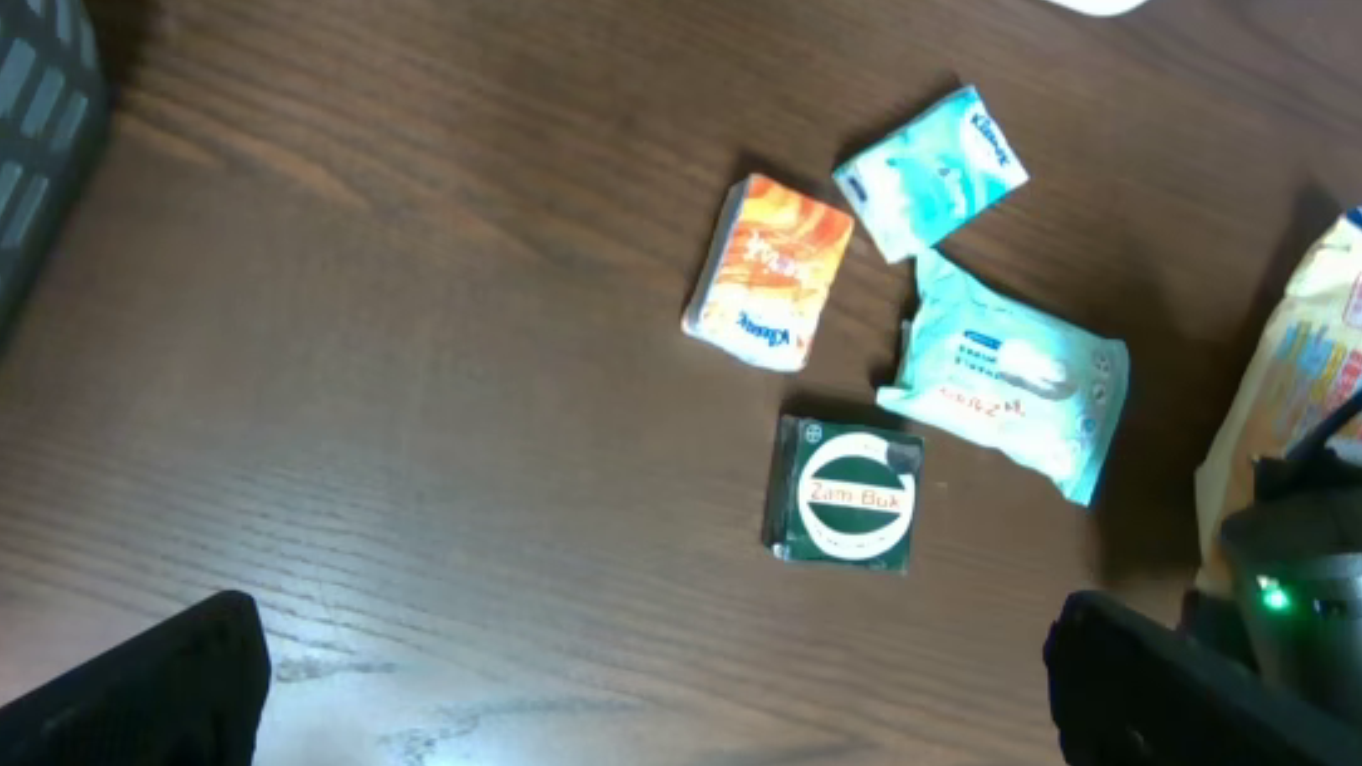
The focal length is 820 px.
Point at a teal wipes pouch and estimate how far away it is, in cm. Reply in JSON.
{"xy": [1013, 377], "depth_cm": 37.0}
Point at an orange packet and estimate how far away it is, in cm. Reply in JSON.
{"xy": [752, 315], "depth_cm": 34.9}
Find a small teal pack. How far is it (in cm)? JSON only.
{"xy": [920, 184], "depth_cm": 36.7}
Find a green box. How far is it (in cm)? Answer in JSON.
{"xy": [848, 465], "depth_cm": 35.9}
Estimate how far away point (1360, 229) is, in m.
0.43
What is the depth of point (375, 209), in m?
0.34
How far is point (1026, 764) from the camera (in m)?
0.41
